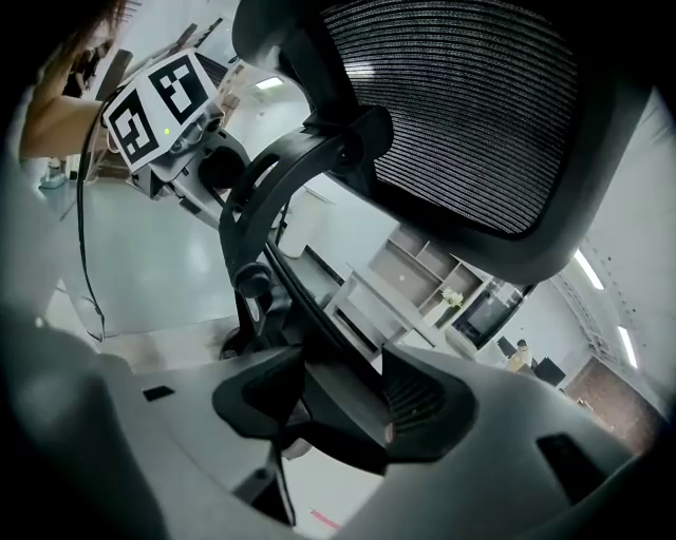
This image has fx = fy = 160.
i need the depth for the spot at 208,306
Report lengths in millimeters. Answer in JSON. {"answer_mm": 744}
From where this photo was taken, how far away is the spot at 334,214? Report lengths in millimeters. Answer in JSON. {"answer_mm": 1746}
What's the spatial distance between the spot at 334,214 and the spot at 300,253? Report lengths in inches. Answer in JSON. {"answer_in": 23}
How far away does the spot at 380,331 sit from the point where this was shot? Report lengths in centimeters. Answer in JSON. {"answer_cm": 145}
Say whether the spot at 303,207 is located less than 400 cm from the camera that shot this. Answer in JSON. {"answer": true}
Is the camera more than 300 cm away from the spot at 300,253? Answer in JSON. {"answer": false}
